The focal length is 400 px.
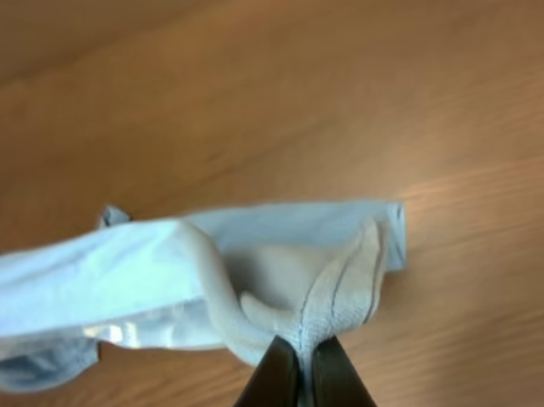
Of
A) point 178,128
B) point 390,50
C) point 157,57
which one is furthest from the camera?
point 157,57

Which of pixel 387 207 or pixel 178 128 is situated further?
pixel 178 128

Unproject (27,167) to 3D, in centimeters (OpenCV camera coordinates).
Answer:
(-41.2, -6.2, 70.0)

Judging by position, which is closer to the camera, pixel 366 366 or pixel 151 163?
pixel 366 366

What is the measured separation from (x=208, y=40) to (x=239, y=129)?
0.166 meters

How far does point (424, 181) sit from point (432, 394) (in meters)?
0.244

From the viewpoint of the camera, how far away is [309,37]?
22.42 inches

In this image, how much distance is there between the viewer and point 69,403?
57.2 cm

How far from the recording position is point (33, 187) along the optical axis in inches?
26.97

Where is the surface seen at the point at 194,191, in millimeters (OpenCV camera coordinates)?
(-110, -17, 578)

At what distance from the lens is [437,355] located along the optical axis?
0.425 m

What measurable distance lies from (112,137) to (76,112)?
0.321ft

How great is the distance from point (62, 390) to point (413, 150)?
0.587 meters

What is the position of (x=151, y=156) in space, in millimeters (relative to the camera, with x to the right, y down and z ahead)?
(-181, -72, 618)

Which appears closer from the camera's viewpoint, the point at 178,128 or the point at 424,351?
the point at 424,351

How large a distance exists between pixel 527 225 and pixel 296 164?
0.289 m

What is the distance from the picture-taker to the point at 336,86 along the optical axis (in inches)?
21.19

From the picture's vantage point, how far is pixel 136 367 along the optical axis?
54.9 centimetres

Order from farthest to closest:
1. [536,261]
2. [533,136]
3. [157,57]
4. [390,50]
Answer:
[157,57]
[390,50]
[533,136]
[536,261]

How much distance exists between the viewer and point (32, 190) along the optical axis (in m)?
0.685

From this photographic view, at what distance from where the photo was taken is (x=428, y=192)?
466mm

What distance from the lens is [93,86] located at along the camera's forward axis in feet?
2.265

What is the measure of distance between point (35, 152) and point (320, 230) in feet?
1.708
